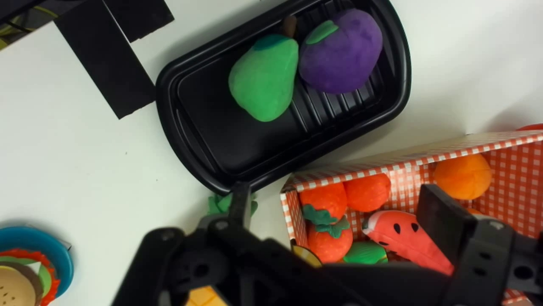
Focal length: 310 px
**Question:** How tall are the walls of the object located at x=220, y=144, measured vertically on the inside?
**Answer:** 1.2 in

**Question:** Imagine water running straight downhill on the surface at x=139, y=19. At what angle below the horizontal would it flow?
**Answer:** 1°

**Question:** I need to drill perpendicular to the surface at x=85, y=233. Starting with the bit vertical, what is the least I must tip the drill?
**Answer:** 0°

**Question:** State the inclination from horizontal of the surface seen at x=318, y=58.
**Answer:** 42°

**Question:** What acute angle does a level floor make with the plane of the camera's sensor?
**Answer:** 16°

